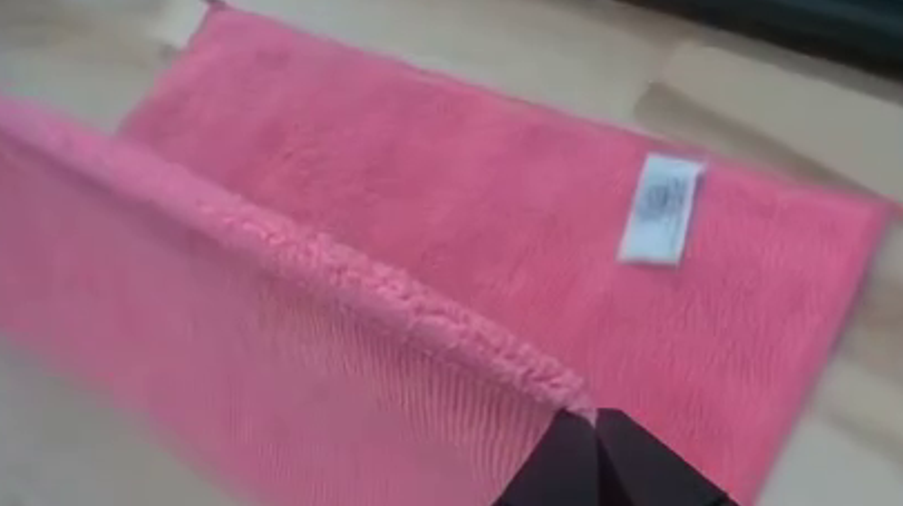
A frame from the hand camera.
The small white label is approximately 0.8 inches in width.
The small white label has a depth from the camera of 9.2 inches.
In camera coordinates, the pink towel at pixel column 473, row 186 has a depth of 10.3 inches.
